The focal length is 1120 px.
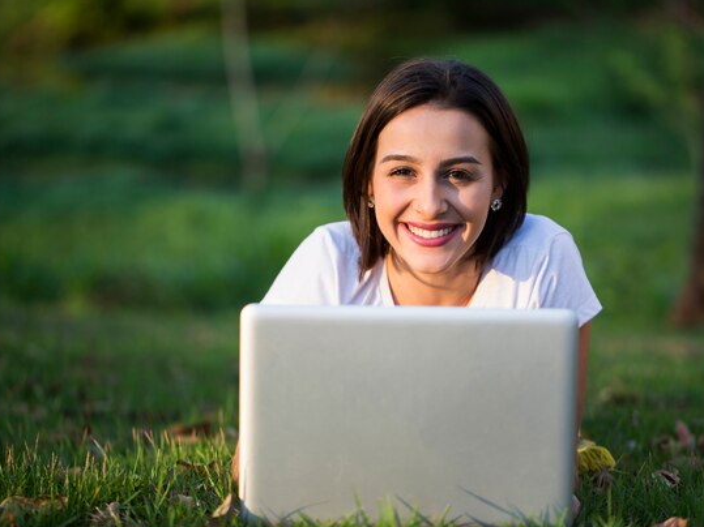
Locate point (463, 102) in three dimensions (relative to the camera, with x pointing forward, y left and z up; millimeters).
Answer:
(3150, -313, 455)

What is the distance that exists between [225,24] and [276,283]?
42.1 ft

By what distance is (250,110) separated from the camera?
15.0 m

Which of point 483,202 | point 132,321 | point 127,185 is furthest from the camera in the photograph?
point 127,185

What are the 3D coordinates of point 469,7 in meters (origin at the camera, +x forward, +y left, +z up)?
(16.64, -1.75, 3.82)

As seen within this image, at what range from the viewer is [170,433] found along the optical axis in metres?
4.52

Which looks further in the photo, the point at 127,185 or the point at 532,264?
the point at 127,185

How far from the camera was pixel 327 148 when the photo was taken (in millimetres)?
14771

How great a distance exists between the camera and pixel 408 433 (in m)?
2.51

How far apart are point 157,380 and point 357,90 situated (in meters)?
10.3

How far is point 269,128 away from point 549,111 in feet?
13.5

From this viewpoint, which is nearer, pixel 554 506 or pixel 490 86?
pixel 554 506

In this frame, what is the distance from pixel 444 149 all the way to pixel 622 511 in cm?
109

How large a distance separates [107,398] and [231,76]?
34.3ft

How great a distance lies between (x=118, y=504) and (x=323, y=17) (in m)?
13.8

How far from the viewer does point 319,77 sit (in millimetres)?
15746

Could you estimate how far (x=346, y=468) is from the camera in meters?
2.56

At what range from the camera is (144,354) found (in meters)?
7.01

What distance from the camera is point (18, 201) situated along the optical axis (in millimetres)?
13457

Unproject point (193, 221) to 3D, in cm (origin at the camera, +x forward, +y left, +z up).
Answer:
(1280, 180, 48)

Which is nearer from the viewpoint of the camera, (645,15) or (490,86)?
(490,86)

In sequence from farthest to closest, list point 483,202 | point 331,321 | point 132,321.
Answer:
1. point 132,321
2. point 483,202
3. point 331,321

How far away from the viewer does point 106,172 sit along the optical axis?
46.3ft
